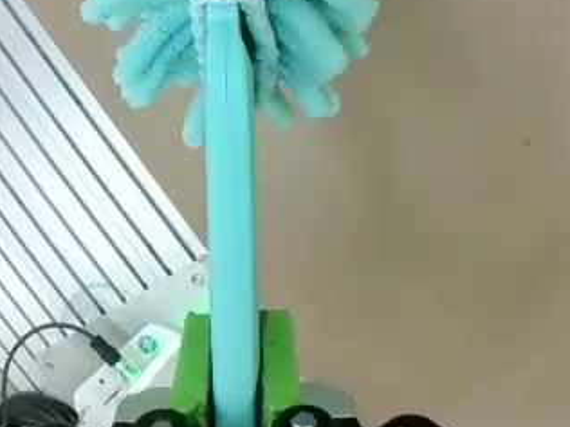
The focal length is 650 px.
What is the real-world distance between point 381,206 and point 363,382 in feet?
0.369

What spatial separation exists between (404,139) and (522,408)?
177mm

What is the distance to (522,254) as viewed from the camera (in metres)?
0.321

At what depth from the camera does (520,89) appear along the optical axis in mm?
290

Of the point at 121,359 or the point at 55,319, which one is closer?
the point at 121,359

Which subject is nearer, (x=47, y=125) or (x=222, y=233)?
(x=222, y=233)

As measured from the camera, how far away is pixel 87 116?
0.515m

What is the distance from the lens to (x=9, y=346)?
2.119ft

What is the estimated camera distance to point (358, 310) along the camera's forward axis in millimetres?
357

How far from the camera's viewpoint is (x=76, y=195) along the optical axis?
546 millimetres

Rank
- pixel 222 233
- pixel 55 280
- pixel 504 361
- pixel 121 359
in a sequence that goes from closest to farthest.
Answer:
pixel 222 233 < pixel 504 361 < pixel 121 359 < pixel 55 280

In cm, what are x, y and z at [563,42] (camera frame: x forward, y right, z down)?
(27.6, 13.1, -7.6)

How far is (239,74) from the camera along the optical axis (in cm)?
12.1

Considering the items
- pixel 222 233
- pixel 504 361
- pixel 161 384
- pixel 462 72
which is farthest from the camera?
pixel 161 384

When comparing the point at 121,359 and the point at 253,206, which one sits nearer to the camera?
the point at 253,206

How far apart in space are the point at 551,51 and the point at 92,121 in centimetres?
36.8

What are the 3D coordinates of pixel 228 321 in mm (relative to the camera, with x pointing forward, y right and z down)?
(121, -10, 20)

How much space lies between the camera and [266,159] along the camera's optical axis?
1.100 ft

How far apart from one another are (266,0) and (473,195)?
8.41 inches

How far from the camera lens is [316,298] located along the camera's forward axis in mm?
360

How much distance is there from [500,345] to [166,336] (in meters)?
0.301

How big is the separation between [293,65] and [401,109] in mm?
176

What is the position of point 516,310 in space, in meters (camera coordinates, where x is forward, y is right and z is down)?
(0.334, 0.125, 0.053)
